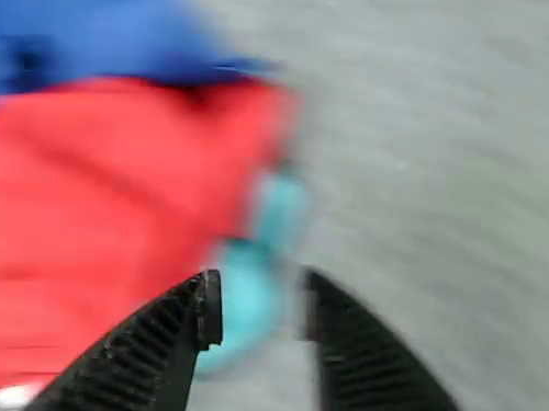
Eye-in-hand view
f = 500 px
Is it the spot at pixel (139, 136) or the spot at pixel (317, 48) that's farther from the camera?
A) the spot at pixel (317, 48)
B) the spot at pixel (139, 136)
A) the spot at pixel (317, 48)
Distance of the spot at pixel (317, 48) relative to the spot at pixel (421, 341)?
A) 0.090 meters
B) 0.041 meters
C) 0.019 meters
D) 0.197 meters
D) 0.197 meters
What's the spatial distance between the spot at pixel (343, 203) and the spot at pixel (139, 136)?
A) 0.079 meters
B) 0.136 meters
B) 0.136 meters
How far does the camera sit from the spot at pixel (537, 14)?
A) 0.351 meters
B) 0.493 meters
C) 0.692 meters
A) 0.351 meters
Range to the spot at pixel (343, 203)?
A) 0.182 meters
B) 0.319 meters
B) 0.319 meters
